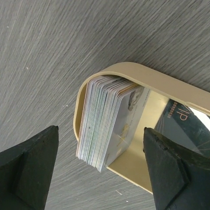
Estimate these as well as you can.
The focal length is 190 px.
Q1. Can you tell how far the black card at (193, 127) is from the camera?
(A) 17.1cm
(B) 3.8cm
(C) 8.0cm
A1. (A) 17.1cm

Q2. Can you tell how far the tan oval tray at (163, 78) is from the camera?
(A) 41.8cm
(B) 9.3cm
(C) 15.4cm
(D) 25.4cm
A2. (C) 15.4cm

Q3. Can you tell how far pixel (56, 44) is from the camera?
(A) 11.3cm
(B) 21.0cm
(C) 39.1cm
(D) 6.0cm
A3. (B) 21.0cm

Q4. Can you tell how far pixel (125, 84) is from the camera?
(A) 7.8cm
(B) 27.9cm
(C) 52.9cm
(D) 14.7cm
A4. (D) 14.7cm

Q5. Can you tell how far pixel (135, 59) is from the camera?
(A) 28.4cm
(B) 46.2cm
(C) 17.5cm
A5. (C) 17.5cm

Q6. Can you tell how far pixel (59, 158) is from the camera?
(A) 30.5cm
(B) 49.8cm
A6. (A) 30.5cm

